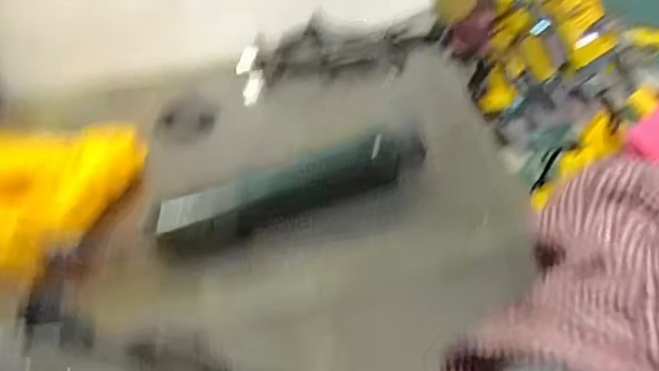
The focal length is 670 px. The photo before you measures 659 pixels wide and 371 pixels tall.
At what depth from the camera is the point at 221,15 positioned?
0.776m

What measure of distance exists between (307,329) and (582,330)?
19.7 centimetres

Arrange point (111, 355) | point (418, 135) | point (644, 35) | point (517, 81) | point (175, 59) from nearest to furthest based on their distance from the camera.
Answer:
point (111, 355), point (418, 135), point (175, 59), point (517, 81), point (644, 35)

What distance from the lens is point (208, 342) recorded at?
40.7 cm

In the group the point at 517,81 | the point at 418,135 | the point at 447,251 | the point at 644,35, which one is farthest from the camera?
the point at 644,35

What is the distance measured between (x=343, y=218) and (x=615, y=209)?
202 mm

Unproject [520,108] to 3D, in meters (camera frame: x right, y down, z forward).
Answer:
(0.533, -0.215, 1.862)

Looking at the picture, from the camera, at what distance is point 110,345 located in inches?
16.22

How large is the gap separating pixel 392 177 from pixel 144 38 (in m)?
0.397

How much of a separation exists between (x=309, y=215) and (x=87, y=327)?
17.0 centimetres

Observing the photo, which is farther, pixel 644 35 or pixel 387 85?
pixel 644 35

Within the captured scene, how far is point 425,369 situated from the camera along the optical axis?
1.282 feet

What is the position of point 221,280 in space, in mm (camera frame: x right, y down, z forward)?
(-73, 65, 452)

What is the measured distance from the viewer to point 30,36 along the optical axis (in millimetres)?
722

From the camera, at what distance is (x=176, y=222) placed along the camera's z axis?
47.1 cm

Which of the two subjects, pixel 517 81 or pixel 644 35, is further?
pixel 644 35

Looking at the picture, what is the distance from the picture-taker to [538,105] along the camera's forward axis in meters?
1.892

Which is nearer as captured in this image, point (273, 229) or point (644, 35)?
point (273, 229)

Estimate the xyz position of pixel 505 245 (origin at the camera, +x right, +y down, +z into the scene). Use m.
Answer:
(0.117, 0.039, 0.441)

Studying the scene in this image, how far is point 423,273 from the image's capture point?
0.442 metres

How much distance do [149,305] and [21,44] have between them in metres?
0.432

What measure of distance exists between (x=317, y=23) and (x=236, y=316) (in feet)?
1.302

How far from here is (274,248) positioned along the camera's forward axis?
0.472 metres
